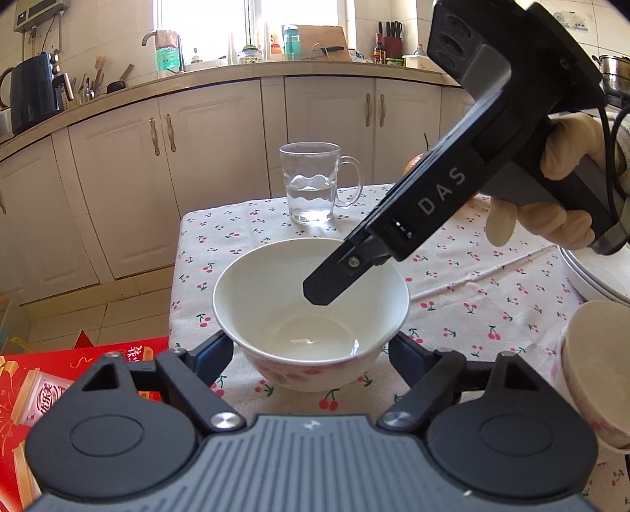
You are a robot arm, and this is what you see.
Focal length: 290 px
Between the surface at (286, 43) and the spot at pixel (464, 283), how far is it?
Roughly 122.9 centimeters.
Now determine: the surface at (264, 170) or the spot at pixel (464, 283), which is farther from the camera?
The surface at (264, 170).
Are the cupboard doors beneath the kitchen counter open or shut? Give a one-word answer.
Shut
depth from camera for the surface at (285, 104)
Roughly 95.4 centimeters.
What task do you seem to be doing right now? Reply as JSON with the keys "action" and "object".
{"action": "gripping or handling", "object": "white bowl"}
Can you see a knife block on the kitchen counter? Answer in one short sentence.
Yes, there is a knife block on the counter at the back.
